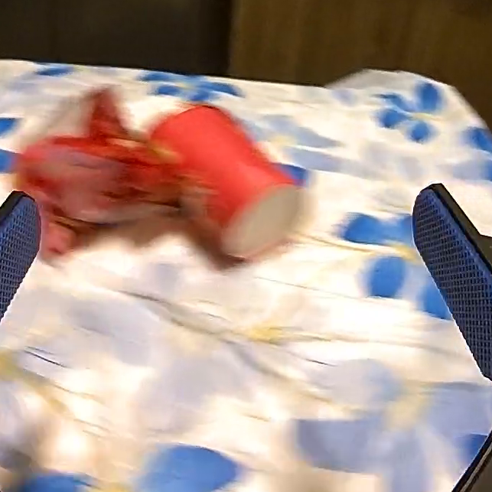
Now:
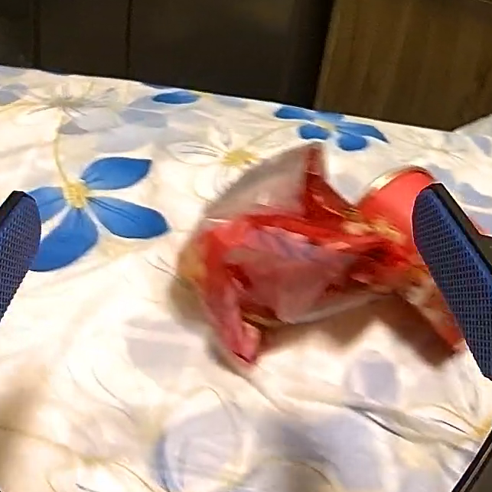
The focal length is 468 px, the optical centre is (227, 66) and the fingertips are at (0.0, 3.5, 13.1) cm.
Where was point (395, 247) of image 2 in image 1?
[161, 162]
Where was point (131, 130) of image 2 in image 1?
[11, 97]
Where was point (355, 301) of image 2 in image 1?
[141, 210]
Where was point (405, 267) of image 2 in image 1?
[164, 174]
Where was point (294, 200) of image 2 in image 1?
[84, 124]
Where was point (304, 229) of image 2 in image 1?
[86, 148]
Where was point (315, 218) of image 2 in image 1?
[98, 139]
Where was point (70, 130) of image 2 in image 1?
out of view
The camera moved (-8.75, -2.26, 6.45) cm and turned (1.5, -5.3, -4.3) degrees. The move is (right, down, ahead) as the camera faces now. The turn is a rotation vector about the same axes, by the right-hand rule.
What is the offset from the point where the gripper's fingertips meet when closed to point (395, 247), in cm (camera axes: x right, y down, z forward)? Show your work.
Same point in image 1: (161, 162)
Lens distortion: too large to triangulate
Depth by eye ≈ 16.5 cm
Right of the camera ≈ 6.6 cm
Down from the camera ≈ 7.1 cm
Offset = (right, down, depth) - fingertips = (6.6, 7.1, 16.5) - (0.0, 3.5, 13.1) = (6.6, 3.6, 3.4) cm
Would the fingertips close on that exact spot? no
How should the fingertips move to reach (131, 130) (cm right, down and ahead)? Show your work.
Same point in image 1: (11, 97)
Lens distortion: too large to triangulate
Depth by eye ≈ 34.0 cm
Right of the camera ≈ -7.1 cm
Down from the camera ≈ 4.8 cm
Offset = (right, down, depth) - fingertips = (-7.1, 4.8, 34.0) - (0.0, 3.5, 13.1) = (-7.1, 1.3, 20.9) cm
Would the fingertips close on that exact spot? no
